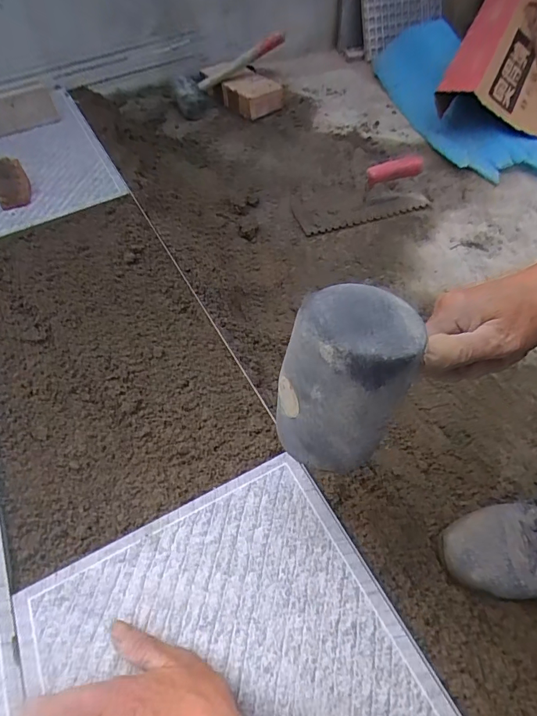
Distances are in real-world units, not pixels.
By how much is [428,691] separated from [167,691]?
0.205 meters

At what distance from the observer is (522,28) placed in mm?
1100

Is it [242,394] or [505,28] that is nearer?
[242,394]

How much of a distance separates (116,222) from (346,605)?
68.0 centimetres

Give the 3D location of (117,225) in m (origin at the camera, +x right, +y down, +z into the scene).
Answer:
(-0.262, -0.229, 0.758)

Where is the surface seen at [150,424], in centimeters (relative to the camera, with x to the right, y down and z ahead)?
(-14.1, 7.9, 52.1)

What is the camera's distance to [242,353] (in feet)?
1.976

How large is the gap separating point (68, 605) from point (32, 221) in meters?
0.633

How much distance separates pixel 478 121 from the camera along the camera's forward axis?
99.6 centimetres

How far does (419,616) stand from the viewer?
1.309 feet

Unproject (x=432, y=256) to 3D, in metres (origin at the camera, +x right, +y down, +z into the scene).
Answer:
(0.311, -0.192, 0.830)

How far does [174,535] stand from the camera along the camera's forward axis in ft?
1.416

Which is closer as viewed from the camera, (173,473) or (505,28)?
(173,473)

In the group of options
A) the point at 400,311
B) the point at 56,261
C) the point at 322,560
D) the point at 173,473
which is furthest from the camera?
the point at 56,261

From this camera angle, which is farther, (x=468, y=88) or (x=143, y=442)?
(x=468, y=88)

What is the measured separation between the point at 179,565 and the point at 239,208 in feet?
2.309

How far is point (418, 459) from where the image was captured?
581mm

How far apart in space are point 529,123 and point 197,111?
78.4 cm

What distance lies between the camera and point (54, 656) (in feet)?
1.231

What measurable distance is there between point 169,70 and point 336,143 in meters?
0.493

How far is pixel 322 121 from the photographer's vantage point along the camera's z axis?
3.673ft

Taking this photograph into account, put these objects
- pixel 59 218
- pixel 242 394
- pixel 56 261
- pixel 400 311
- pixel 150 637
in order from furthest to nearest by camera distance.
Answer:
pixel 59 218, pixel 56 261, pixel 242 394, pixel 150 637, pixel 400 311

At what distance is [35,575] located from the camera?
431mm
